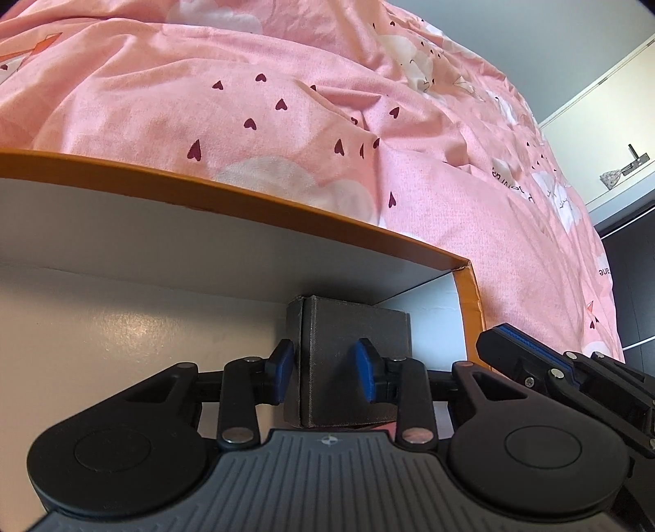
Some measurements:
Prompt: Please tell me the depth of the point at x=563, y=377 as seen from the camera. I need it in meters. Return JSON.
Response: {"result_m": 0.095}

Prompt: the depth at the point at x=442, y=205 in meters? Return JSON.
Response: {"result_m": 0.224}

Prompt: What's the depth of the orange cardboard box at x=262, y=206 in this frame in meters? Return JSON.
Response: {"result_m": 0.104}

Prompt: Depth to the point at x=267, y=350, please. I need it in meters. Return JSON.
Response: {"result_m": 0.193}

